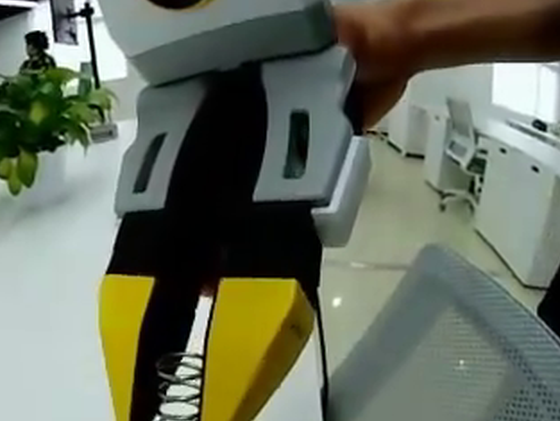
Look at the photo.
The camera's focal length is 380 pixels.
Query: Tell me the distance from the viewpoint to point (478,104). [mm] Answer in a sentence.
Result: The depth is 4076 mm.
Query: From this vantage point, how far off is point (136,348)? [mm] Tell me briefly.
Result: Looks like 90 mm.
Query: distance from camera to point (108,17)? [mm] Answer in a sentence.
Result: Point (108,17) sits about 112 mm away.
Query: Estimate depth: point (417,310). [mm] Tell me briefly.
Result: Close to 272 mm.
Query: Measure the straight-line distance from point (192,108) to point (15,369). [mm] Tell me briefly.
Result: Somewhere around 340 mm.
